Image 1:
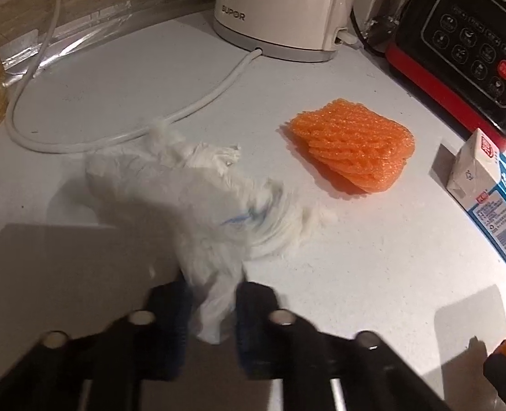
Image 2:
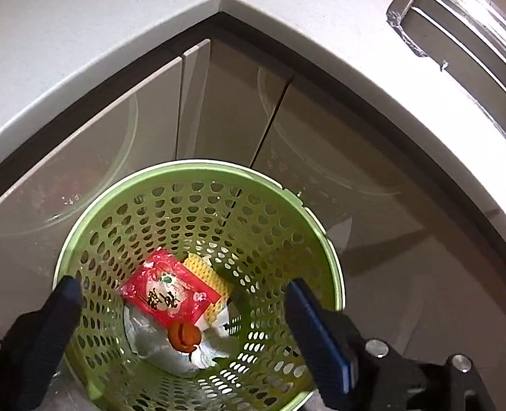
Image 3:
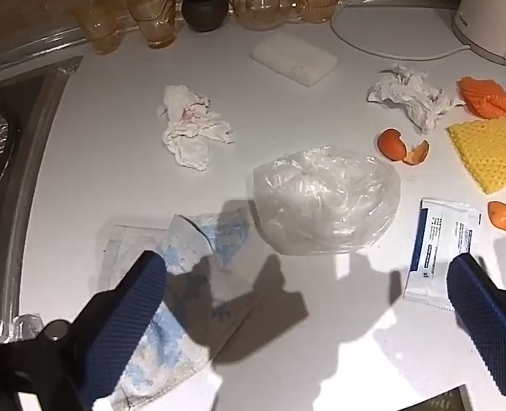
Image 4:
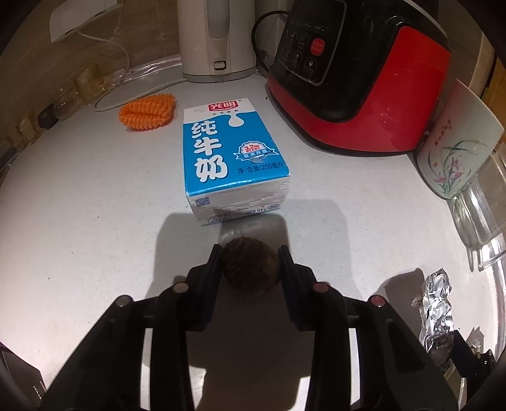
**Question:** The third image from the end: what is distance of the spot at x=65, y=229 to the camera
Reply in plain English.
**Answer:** The photo places the spot at x=65, y=229 at a depth of 260 mm.

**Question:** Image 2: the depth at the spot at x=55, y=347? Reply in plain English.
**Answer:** Looking through the camera, the spot at x=55, y=347 is about 77 mm away.

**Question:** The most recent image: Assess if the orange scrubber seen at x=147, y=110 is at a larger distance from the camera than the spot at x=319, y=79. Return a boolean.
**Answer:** True

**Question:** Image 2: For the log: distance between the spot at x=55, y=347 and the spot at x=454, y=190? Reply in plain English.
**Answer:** The estimated distance from the spot at x=454, y=190 to the spot at x=55, y=347 is 265 mm.

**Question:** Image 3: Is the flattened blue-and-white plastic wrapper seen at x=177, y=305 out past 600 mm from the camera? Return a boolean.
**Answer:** False

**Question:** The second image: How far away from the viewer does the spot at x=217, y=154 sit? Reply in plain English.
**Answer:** From the lens, the spot at x=217, y=154 is about 404 mm away.

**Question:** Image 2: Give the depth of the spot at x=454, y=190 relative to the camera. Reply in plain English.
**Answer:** From the lens, the spot at x=454, y=190 is about 219 mm away.

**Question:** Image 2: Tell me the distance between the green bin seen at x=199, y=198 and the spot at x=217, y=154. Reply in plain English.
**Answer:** The distance separating the green bin seen at x=199, y=198 and the spot at x=217, y=154 is roughly 73 mm.

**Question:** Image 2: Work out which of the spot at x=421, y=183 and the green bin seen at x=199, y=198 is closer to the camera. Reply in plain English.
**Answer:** Comparing the spot at x=421, y=183 and the green bin seen at x=199, y=198, the smaller distance from the camera belongs to the spot at x=421, y=183.

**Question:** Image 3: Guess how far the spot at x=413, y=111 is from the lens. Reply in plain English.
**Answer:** The camera is separated from the spot at x=413, y=111 by 366 mm.

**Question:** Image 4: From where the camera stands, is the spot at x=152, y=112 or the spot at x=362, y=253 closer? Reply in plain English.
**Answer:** When the spot at x=152, y=112 and the spot at x=362, y=253 are compared by distance to the camera, the closer is the spot at x=362, y=253.

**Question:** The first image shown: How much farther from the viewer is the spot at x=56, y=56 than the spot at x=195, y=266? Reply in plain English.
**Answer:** The difference in camera distance, the spot at x=56, y=56 minus the spot at x=195, y=266, is 90 mm.

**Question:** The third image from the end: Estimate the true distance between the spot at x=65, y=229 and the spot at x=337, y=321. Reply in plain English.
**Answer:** The distance separating the spot at x=65, y=229 and the spot at x=337, y=321 is roughly 258 mm.

